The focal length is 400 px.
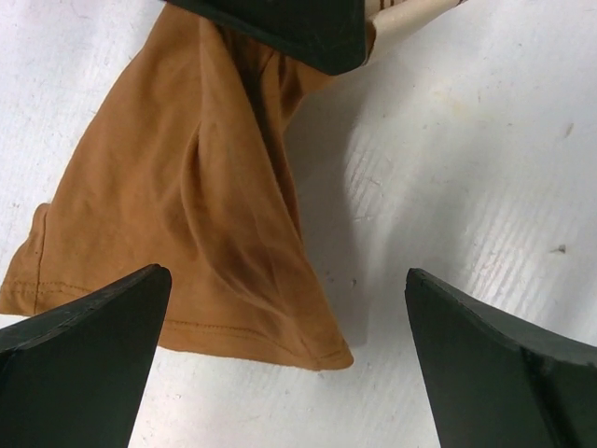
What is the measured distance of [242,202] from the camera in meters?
0.138

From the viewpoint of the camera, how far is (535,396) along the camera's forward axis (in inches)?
2.61

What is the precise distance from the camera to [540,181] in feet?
0.562

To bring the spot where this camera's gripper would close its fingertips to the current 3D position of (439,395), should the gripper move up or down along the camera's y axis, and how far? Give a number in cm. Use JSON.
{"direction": "down", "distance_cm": 2.9}

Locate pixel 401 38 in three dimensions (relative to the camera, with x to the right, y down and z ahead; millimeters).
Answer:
(31, -55, 121)

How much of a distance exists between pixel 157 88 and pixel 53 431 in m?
0.160

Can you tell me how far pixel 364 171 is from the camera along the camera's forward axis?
19.0 centimetres

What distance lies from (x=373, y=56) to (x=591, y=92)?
106mm

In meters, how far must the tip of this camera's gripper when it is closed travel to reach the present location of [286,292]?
0.007

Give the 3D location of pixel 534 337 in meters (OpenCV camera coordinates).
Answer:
(0.049, 0.023, 0.082)

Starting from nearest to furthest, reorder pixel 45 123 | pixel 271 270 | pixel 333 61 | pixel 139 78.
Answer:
pixel 333 61
pixel 271 270
pixel 139 78
pixel 45 123

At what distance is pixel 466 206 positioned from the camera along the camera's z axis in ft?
0.588

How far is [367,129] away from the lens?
7.41 inches

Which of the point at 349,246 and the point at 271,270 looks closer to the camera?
the point at 271,270

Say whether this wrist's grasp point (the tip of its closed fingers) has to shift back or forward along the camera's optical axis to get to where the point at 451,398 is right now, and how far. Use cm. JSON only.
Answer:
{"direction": "back", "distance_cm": 4.6}

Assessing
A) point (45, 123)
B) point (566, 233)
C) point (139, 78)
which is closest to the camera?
point (566, 233)

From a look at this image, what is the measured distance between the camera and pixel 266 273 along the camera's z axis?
0.493 ft

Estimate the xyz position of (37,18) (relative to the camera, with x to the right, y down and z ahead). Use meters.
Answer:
(-0.150, -0.118, 0.232)

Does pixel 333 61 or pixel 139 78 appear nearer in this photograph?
pixel 333 61

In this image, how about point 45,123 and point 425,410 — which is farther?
point 45,123

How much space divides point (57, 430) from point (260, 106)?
0.335ft

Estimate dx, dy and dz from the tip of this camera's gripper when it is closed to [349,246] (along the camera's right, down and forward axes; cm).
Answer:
(2.9, -0.8, 4.5)

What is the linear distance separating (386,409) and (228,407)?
8.4 centimetres

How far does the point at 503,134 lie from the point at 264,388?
168 mm

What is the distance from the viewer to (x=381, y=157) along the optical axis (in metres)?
0.187

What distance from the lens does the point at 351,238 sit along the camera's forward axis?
0.193m

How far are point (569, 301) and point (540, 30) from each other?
11.5 centimetres
